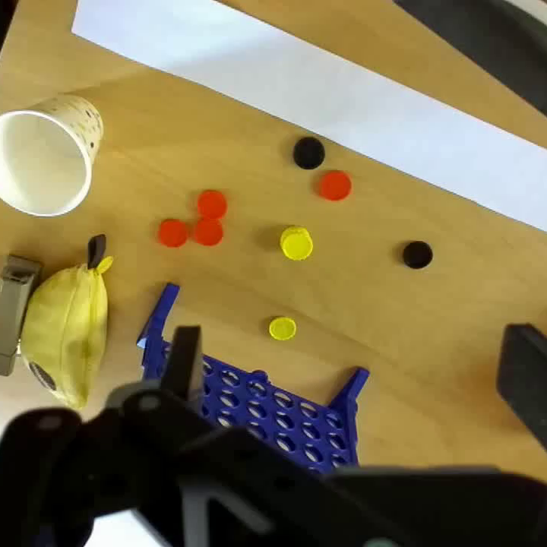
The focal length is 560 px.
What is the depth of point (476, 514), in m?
0.09
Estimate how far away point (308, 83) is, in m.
0.52
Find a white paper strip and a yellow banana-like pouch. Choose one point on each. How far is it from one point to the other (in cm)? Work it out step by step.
White paper strip: at (368, 114), depth ≈ 53.4 cm
Yellow banana-like pouch: at (67, 335), depth ≈ 62.8 cm
Gap across the image ≈ 38.8 cm
Depth gap = 62.8 - 53.4 = 9.4 cm
Distance = √(gap across the image² + depth gap²) = √(38.8² + 9.4²) = 39.9 cm
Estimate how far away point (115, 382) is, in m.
0.72
